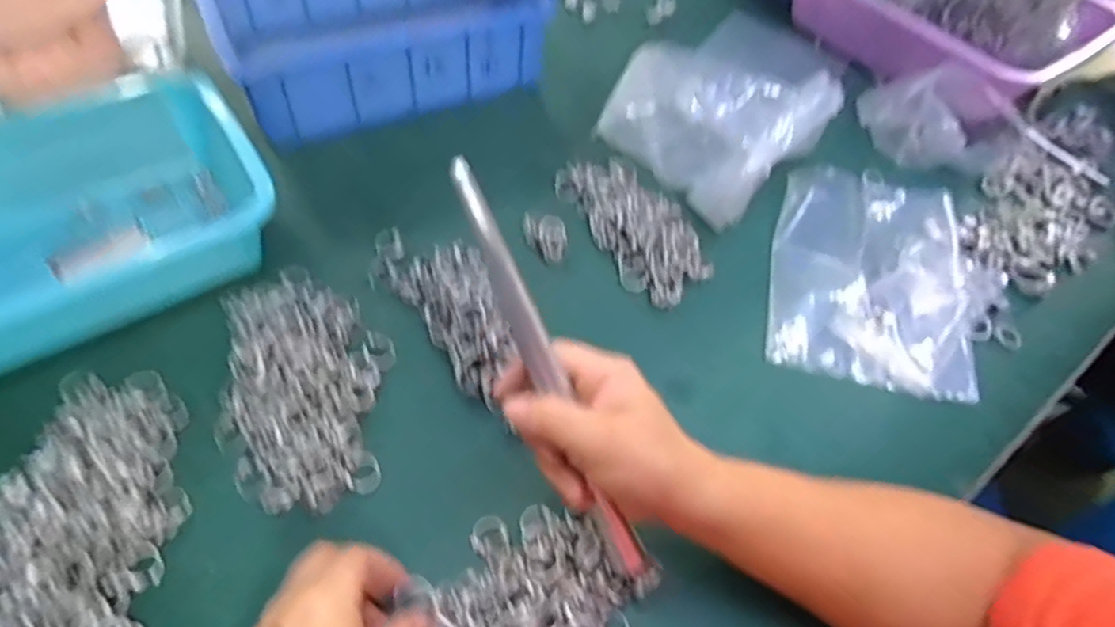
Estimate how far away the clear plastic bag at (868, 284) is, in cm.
51.0
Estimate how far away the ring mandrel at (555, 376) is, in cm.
33.2
